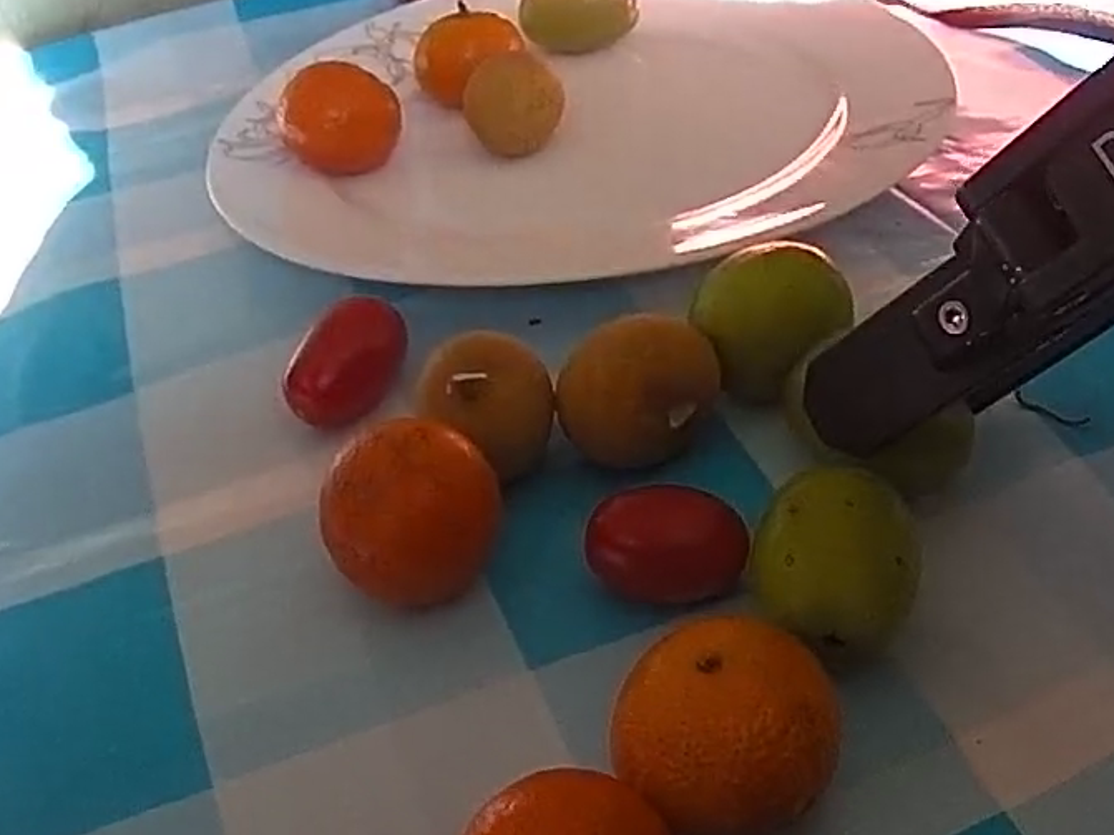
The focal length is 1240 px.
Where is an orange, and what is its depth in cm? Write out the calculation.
Location: (729, 731)
Edges: (649, 648), (809, 808)
Span in pixels = √((809 − 649)² + (808 − 648)²) = 226 px
Actual span ≈ 3.1 cm
Distance from the camera = focal length × actual span / span in pixels = 1240 × 3.1 / 226 = 17.0 cm
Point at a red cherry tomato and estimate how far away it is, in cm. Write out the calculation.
Location: (342, 371)
Edges: (306, 335), (389, 390)
Span in pixels = √((389 − 306)² + (390 − 335)²) = 100 px
Actual span ≈ 2.1 cm
Distance from the camera = focal length × actual span / span in pixels = 1240 × 2.1 / 100 = 26.0 cm
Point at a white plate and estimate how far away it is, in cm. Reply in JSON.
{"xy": [729, 123], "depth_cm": 31.6}
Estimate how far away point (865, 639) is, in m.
0.190
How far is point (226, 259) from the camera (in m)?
0.301
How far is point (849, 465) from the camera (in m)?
0.212
